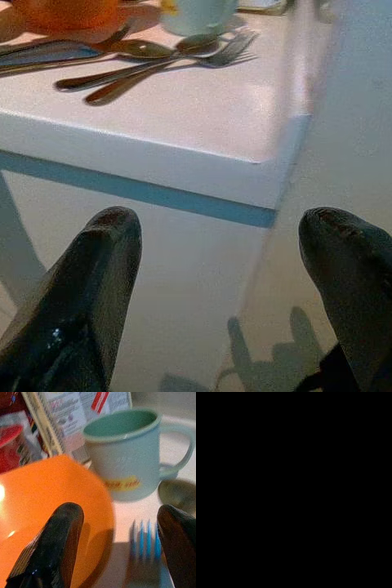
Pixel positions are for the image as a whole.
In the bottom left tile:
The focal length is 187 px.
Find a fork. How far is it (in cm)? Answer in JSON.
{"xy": [144, 538], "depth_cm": 16.6}
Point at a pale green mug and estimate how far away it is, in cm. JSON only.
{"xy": [126, 455], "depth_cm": 17.1}
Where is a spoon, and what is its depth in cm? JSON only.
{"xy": [183, 494], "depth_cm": 19.3}
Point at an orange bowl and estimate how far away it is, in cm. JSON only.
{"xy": [25, 524], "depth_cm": 20.2}
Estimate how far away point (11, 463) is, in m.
0.23
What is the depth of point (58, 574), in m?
0.06
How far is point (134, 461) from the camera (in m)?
0.18
